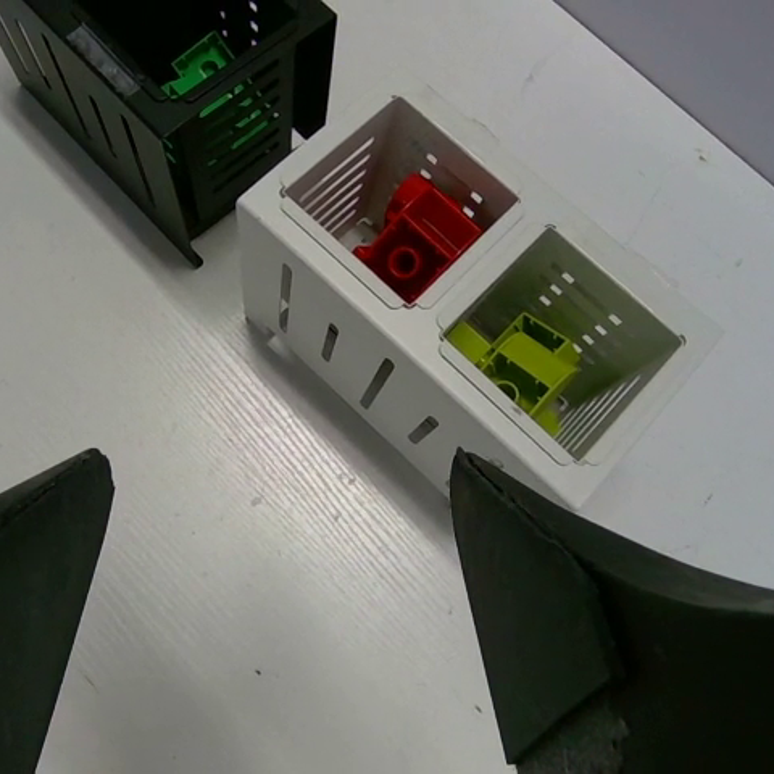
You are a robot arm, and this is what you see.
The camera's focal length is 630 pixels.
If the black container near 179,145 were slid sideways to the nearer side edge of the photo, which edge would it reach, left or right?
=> left
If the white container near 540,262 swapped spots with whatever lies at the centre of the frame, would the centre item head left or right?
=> right
